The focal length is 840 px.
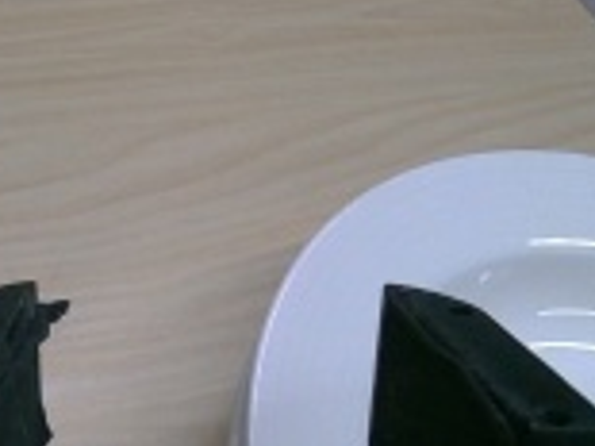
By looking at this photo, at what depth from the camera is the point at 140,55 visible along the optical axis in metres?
0.329

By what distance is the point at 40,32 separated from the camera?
1.053 ft

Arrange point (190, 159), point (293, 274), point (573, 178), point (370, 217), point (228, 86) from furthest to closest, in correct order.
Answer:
point (228, 86) > point (190, 159) > point (573, 178) > point (370, 217) > point (293, 274)

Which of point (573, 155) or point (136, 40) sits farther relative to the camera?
point (136, 40)

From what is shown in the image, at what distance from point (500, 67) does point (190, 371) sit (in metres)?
0.220

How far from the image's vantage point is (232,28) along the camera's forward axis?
356 millimetres

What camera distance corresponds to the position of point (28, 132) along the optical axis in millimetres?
285

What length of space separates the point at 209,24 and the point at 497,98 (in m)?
0.124

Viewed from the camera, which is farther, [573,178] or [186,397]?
[573,178]

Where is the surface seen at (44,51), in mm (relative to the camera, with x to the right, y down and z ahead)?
(-97, -66, 315)

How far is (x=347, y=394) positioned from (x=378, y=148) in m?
0.151

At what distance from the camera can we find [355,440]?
0.192 metres

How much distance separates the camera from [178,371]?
240 millimetres

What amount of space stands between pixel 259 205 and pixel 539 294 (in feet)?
0.312

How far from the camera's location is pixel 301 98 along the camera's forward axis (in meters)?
0.340

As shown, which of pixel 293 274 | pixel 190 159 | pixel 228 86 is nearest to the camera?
pixel 293 274

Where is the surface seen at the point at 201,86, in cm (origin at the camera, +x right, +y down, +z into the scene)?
(-3.8, -5.2, 32.8)

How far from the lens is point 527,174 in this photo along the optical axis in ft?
0.850

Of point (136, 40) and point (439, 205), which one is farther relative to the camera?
point (136, 40)

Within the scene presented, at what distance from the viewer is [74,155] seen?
0.284 m

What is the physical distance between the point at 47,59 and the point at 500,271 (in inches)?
7.13

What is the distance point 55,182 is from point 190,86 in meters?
0.075

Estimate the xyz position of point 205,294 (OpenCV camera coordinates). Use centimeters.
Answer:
(-3.0, 2.2, 26.2)
